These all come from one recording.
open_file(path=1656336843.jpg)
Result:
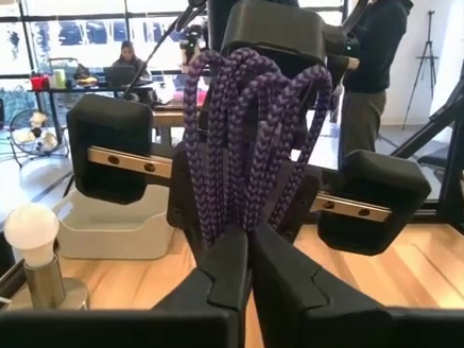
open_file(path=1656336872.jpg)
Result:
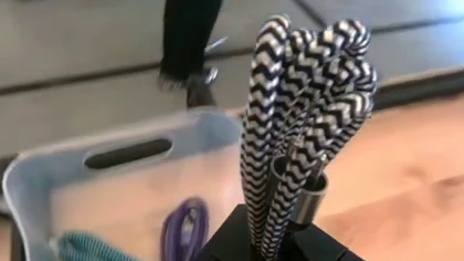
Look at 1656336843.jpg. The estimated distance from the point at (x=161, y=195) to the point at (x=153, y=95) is 288.8cm.
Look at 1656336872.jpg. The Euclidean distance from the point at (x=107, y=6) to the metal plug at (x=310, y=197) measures 258.3cm.
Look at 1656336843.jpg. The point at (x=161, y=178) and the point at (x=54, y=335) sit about 16.5cm from each other.
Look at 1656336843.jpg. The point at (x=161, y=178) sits 19.7cm from the camera.
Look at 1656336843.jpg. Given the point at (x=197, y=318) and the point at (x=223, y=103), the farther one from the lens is the point at (x=223, y=103).
